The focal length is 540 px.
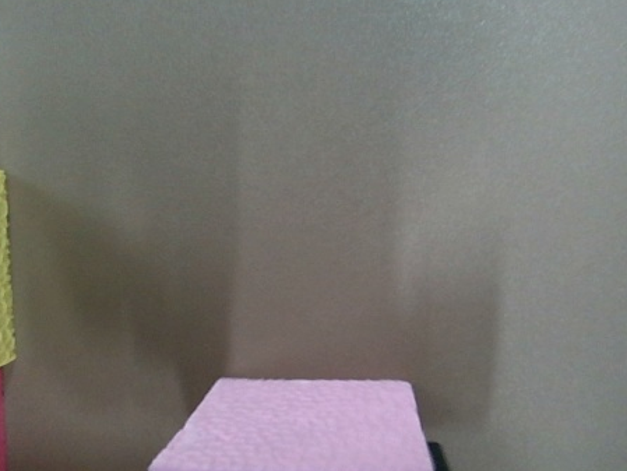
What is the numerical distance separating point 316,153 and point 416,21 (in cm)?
4.7

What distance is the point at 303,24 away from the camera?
0.16 metres

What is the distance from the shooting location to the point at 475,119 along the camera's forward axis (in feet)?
0.52

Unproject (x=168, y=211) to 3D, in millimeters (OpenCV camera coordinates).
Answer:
(-44, -7, 168)

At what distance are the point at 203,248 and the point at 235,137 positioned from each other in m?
0.04

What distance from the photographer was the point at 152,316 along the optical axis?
17.1cm

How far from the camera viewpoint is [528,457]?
16.1cm

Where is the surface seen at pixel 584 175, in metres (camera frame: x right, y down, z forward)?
(0.079, -0.017, 0.155)

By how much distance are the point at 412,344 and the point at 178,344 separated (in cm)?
7.3

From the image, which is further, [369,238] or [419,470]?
[369,238]

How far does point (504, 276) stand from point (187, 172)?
100 mm

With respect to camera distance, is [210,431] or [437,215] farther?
[437,215]

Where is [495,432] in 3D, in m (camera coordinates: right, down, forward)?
(0.057, 0.061, 0.162)

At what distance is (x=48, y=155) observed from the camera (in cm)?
17.1

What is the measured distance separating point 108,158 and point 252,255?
52mm

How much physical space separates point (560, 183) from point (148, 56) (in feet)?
0.42

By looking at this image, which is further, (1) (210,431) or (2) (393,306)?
(2) (393,306)

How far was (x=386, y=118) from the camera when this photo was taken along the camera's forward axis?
0.526ft

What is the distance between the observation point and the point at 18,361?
17.6cm

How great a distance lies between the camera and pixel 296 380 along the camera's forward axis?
0.16 m

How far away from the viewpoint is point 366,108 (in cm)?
16.1
